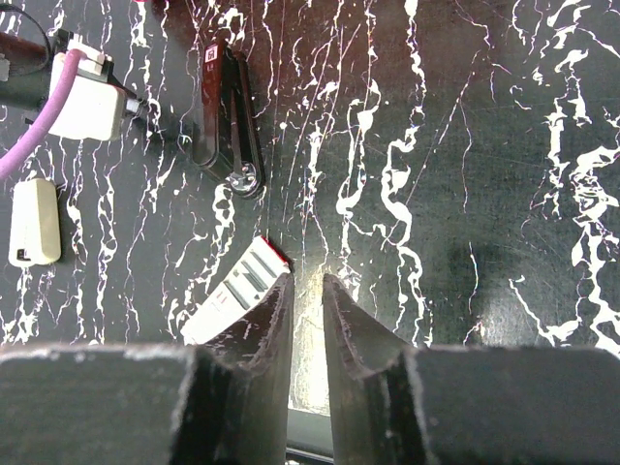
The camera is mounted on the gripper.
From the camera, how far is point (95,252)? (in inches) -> 17.2 in
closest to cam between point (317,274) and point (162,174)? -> Point (317,274)
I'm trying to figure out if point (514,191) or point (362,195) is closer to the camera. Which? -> Point (514,191)
